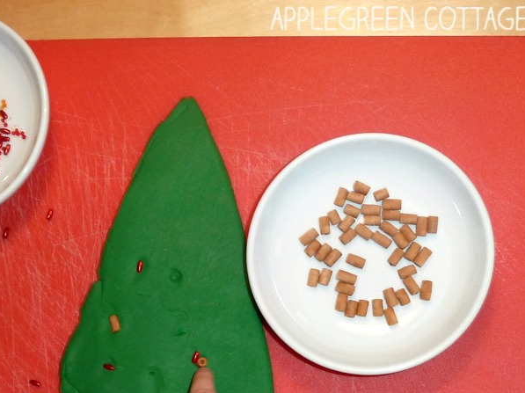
does the camera sit more than 130 centimeters from the bowl rim at (397, 364)
True or false? False
Find the depth of the white bowl at (316, 304). Use a full sentence. The white bowl at (316, 304) appears at a camera distance of 57.0 centimeters.
From where this photo was taken, how far away is the green dough triangle at (171, 288)? Use a full sentence. The green dough triangle at (171, 288) sits 57.1 centimeters from the camera.
Checking: how far is the spot at (226, 343) from my camera right now? Use a full sentence. From where the picture was taken, the spot at (226, 343) is about 56.8 centimeters away.
what is distance of the spot at (46, 172) to the camera
Use a full sentence. The spot at (46, 172) sits 59.3 centimeters from the camera.
dist the green dough triangle at (171, 288) to the white bowl at (316, 304)? Use a full sentence. Between the green dough triangle at (171, 288) and the white bowl at (316, 304), the distance is 7.6 centimeters.
Give me the range from the camera to the spot at (321, 294). Use a full sentence. The spot at (321, 294) is at a depth of 57.0 centimeters.
